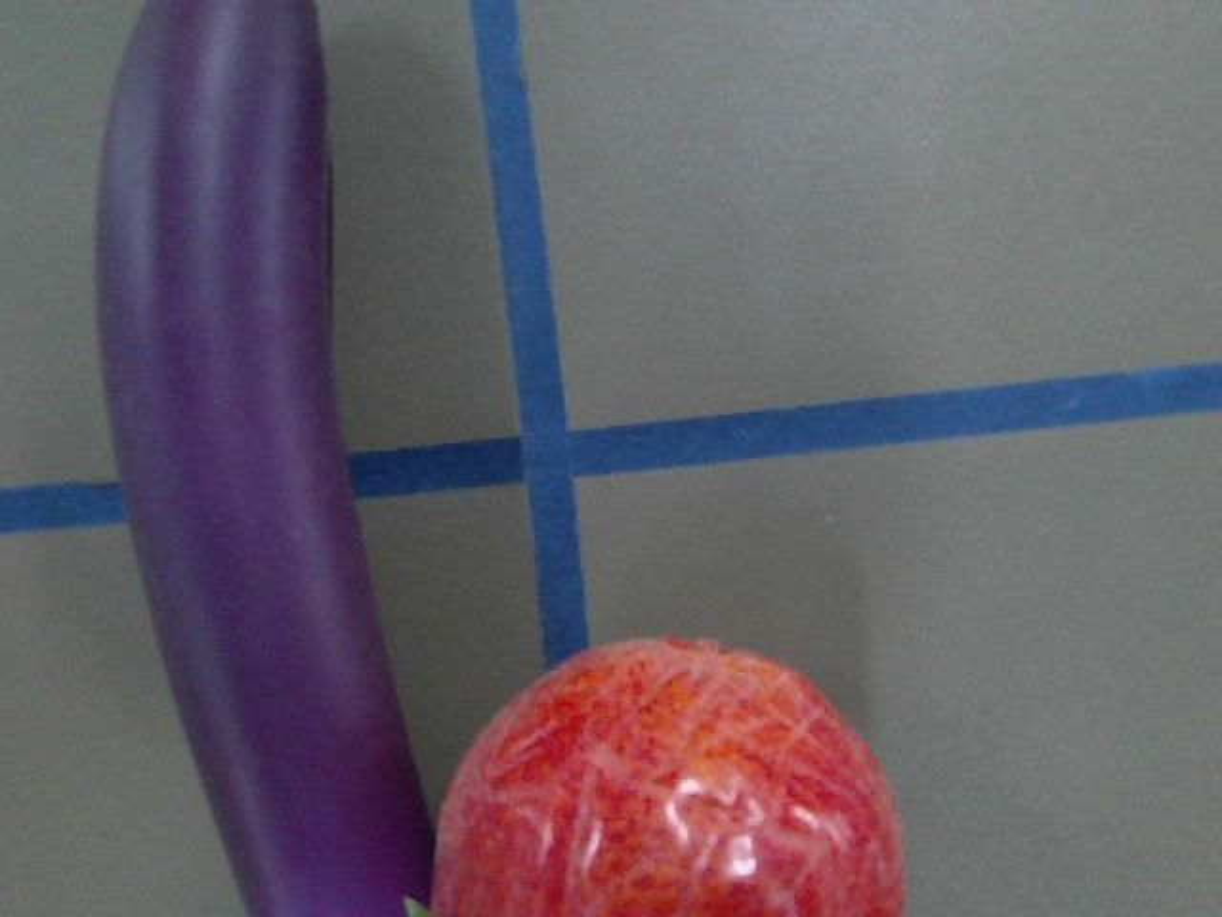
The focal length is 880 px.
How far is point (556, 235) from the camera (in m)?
0.189
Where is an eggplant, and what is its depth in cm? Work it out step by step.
Pixel: (231, 480)
Opposite edges: (123, 479), (342, 449)
Apparent size = √((342 - 123)² + (479 - 449)²) = 221 px
Actual size ≈ 3.9 cm
Depth = focal length × actual size / apparent size = 880 × 3.9 / 221 = 15.5 cm
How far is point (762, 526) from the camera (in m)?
0.186
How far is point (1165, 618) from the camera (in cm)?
18.1
